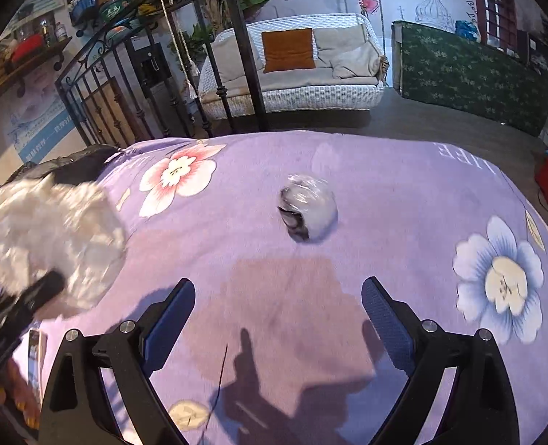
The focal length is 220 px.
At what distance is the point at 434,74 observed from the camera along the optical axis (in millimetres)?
1206

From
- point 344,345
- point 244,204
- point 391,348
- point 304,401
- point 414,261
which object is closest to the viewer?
point 391,348

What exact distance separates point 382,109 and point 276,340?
1.78 metres

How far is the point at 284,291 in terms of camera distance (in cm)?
18.2

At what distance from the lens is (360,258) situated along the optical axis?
0.18 m

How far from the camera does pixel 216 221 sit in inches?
9.25

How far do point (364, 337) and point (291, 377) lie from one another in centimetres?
6.2

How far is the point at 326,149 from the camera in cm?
26.5

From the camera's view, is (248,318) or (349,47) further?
(349,47)

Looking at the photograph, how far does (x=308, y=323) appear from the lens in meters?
0.16

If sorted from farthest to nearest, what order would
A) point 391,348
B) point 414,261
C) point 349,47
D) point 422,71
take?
point 422,71, point 349,47, point 414,261, point 391,348

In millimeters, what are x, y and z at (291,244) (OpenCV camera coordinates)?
(16, 21, 208)

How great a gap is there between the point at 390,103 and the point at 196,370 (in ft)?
6.57

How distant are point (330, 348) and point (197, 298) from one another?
121 millimetres

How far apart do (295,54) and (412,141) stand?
1.47 metres

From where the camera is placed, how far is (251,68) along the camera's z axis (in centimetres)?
57.6

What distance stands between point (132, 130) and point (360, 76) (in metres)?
1.22

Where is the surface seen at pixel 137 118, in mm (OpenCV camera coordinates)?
(-698, -523, 893)

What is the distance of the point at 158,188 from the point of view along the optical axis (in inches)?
11.85

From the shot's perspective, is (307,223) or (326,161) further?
(326,161)

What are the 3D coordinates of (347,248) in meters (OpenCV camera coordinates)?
(0.066, 0.023, 0.193)

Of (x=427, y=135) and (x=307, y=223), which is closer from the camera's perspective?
(x=307, y=223)

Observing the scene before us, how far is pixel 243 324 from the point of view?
0.17 m
